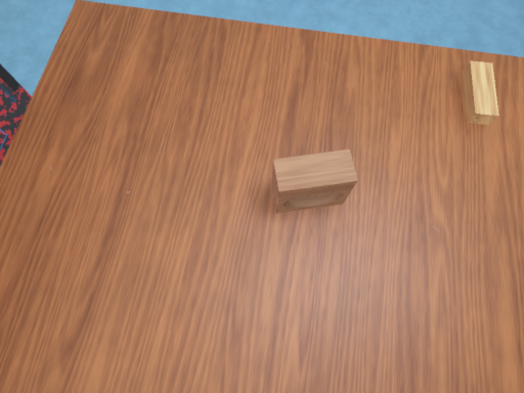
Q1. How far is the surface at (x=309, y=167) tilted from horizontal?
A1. 0°

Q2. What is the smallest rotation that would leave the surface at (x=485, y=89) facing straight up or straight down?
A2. 0°

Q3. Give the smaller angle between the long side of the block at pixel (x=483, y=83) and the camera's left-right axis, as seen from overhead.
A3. 83°

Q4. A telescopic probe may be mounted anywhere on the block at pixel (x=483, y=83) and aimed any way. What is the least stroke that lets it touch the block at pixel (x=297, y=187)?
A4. 14.9 cm

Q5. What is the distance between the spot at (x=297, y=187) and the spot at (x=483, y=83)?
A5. 23.8 cm

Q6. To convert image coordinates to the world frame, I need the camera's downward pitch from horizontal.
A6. 69°

